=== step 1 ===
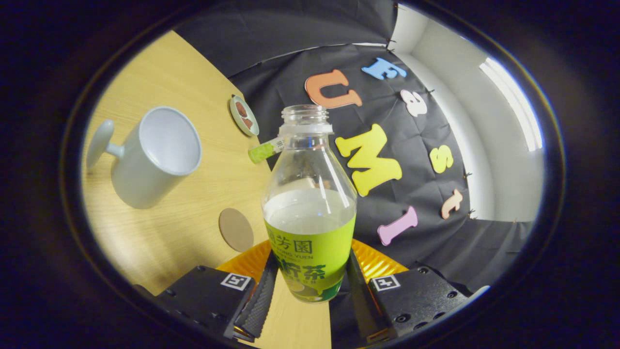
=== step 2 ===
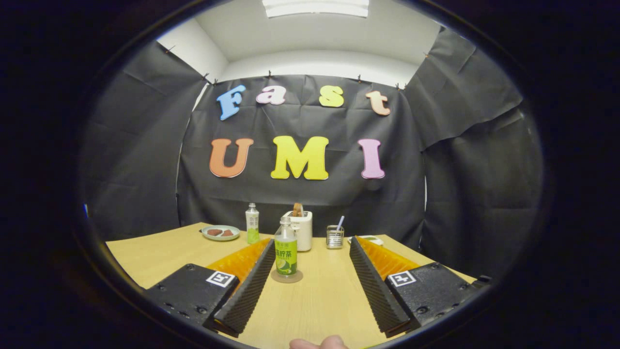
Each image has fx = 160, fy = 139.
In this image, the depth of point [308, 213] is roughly 78 cm.
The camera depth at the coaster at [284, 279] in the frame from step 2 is 33 cm.
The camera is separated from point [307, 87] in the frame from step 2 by 101 cm.
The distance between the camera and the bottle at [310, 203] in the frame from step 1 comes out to 9 cm.
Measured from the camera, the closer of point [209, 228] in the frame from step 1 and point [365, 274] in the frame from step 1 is point [365, 274] in the frame from step 1.
